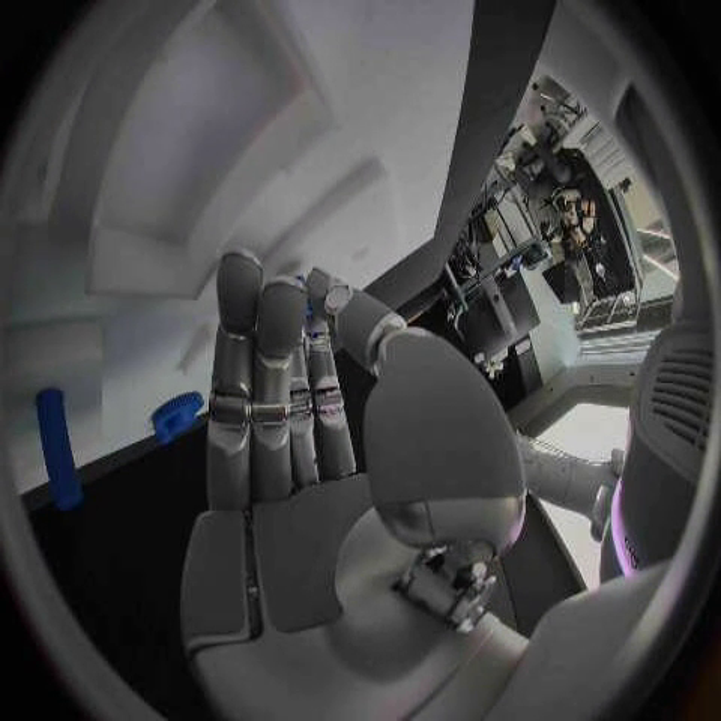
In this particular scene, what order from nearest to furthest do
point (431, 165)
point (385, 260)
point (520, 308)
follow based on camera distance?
point (431, 165), point (385, 260), point (520, 308)

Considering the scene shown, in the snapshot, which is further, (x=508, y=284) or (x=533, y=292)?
(x=533, y=292)

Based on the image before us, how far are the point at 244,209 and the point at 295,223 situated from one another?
30 millimetres

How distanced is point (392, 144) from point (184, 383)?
0.216 meters

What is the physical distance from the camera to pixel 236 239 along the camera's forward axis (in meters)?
0.073

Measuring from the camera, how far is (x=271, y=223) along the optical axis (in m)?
0.079

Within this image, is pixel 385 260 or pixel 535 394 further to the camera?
pixel 535 394

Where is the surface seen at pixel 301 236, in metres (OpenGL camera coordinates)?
(-0.029, 0.054, -0.100)

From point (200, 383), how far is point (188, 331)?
9.7cm

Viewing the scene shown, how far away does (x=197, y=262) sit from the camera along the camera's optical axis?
68 mm

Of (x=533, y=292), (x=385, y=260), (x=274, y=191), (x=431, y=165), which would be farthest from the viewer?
(x=533, y=292)

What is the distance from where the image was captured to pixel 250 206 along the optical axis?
0.064 meters

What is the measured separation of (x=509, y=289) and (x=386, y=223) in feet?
4.443

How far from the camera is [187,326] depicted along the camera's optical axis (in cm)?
9.4

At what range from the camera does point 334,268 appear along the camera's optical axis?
0.510 feet

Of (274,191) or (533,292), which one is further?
(533,292)

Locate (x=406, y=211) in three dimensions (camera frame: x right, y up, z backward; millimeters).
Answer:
(41, 95, -141)

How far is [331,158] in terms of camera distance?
0.068 meters

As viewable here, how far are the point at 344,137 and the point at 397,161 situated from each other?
0.041 metres

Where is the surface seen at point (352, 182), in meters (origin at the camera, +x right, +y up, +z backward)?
(-0.001, 0.072, -0.087)

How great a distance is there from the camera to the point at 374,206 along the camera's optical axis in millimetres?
115

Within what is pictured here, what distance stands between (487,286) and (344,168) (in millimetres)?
1301

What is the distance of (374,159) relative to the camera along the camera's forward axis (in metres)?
0.081
